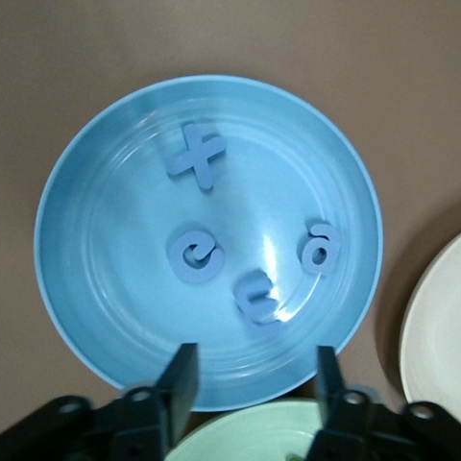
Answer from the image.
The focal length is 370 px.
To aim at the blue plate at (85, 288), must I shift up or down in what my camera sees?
Up.

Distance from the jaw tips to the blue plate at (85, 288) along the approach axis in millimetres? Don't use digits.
Fifty millimetres.

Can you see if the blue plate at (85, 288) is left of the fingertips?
Yes.

